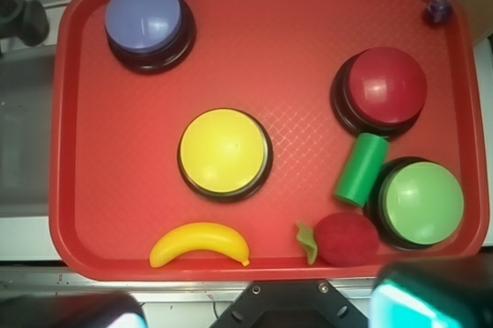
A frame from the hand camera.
Width-wise, the yellow button at (224, 152) comes in at 74 mm.
Between the red tray at (288, 15) and the yellow button at (224, 152), the one that lies farther from the camera is the red tray.
From where the picture was taken, the toy banana at (198, 243) is about 259 mm away.
